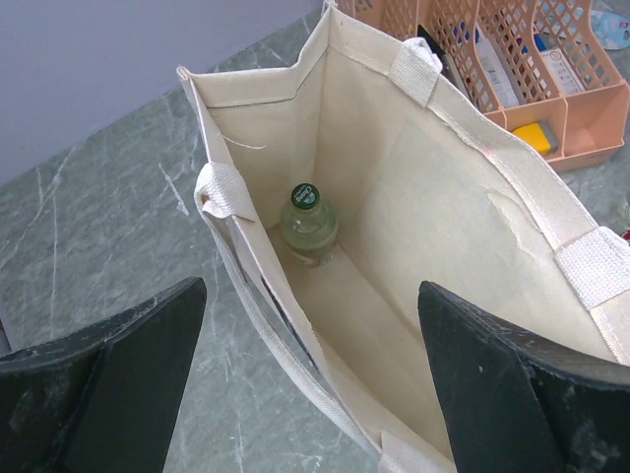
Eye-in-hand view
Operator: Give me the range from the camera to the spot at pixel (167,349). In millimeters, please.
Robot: Depth: 113 millimeters.
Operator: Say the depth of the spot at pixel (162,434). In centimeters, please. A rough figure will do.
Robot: Looks like 11 centimeters.
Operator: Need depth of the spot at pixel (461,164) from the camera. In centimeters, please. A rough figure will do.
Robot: Depth: 30 centimeters.
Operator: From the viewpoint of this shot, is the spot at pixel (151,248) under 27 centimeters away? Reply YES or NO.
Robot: NO
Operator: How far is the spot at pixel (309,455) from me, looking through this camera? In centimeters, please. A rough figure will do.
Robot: 44 centimeters, roughly.
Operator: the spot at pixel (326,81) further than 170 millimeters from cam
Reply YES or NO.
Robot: YES
